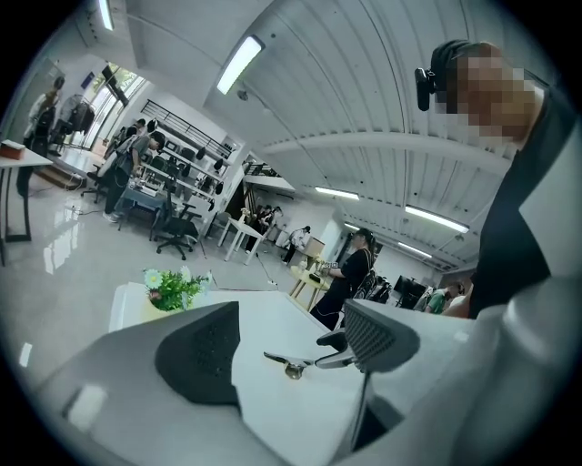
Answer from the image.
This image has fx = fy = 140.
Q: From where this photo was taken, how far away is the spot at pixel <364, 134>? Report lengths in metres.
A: 1.53 m
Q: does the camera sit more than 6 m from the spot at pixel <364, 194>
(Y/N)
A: N
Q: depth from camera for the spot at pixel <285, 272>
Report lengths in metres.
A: 3.62 m
